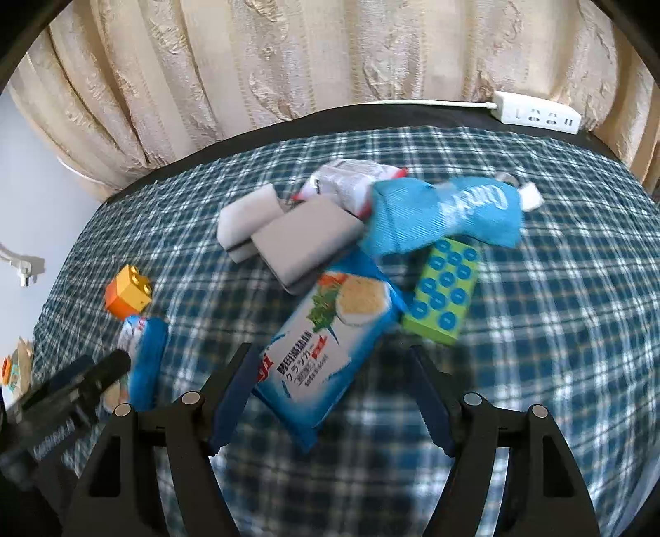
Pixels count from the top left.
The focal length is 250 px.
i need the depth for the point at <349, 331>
About 4.5 in.
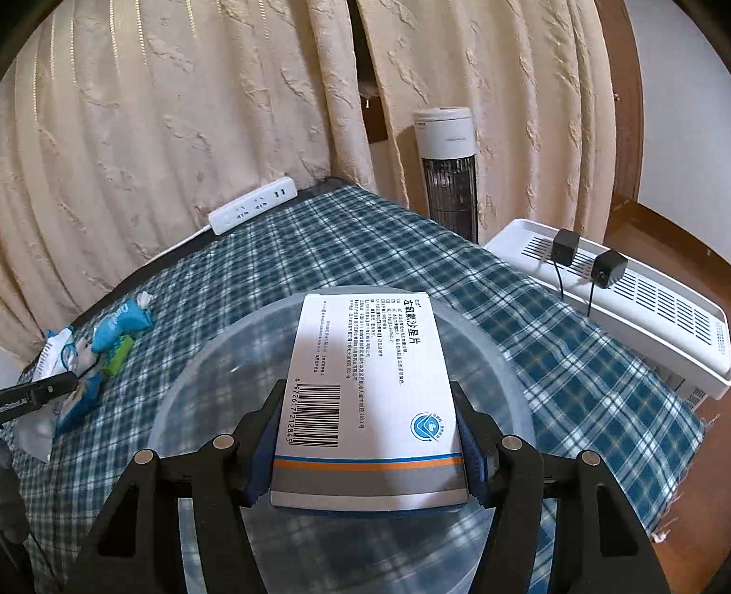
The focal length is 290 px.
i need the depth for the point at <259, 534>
About 4.4 in.
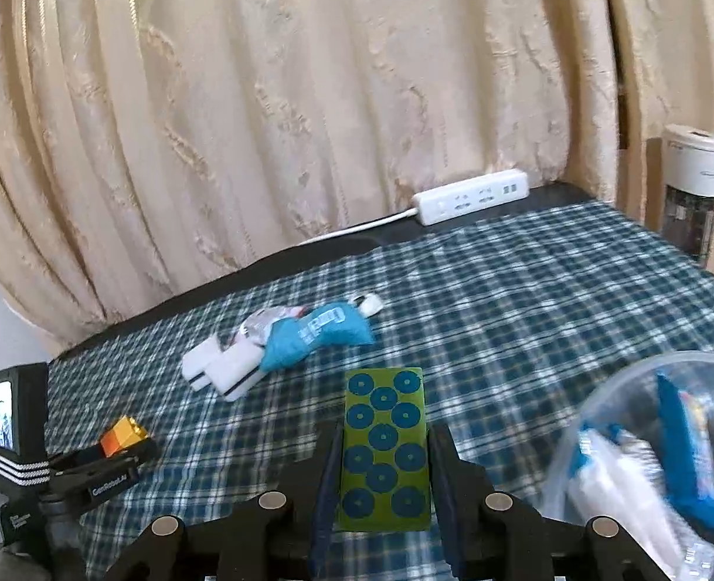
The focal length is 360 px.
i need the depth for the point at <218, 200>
About 20.8 in.
